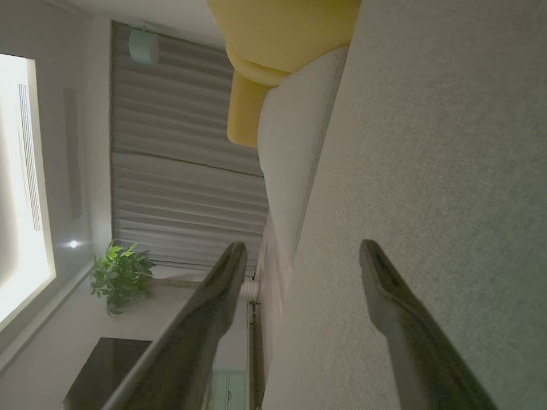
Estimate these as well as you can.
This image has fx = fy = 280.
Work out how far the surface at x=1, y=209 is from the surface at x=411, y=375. About 3.77 metres.
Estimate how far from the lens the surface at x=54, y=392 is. Looks like 2.35 metres.
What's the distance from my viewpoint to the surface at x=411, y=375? It's 0.06 metres away.
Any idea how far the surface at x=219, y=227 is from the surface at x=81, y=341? About 2.07 metres apart.
